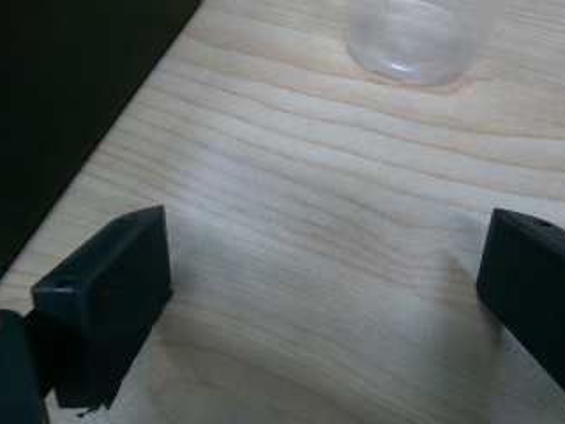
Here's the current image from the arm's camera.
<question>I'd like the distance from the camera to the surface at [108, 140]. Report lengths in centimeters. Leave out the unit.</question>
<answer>12.4</answer>
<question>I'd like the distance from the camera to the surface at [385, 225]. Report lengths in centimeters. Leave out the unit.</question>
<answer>10.8</answer>
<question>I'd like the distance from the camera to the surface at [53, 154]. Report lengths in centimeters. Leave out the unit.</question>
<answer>10.5</answer>
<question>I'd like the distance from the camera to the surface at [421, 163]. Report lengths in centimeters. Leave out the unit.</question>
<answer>11.7</answer>
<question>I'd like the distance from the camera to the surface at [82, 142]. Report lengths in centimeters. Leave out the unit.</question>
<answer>11.4</answer>
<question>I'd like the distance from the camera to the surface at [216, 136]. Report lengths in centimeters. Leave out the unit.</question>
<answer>12.4</answer>
